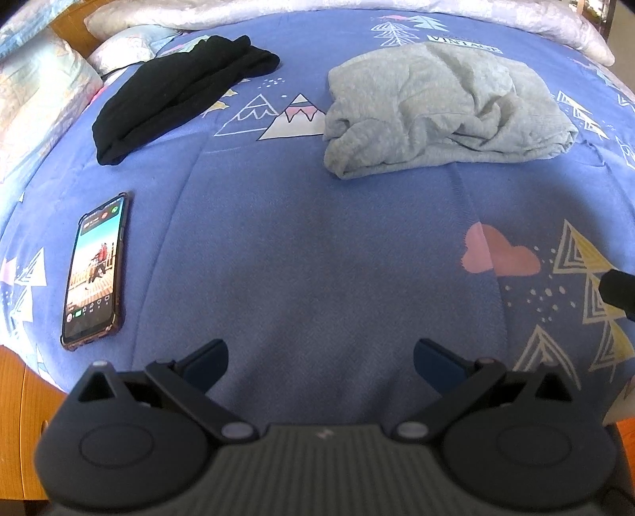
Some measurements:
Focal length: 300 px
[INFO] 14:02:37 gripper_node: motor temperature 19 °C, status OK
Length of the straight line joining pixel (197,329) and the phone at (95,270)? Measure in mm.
128mm
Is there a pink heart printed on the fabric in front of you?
Yes, a pink heart is printed on the fabric.
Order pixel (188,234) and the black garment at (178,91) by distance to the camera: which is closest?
pixel (188,234)
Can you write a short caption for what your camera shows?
A phone and two pieces of folded clothing lie on a blue patterned bedspread in front of a gripper.
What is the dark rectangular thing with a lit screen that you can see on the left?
It is a smartphone with a picture showing on its screen.
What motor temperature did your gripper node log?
The gripper node logged a motor temperature of 19 °C.
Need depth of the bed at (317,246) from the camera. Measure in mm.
203mm
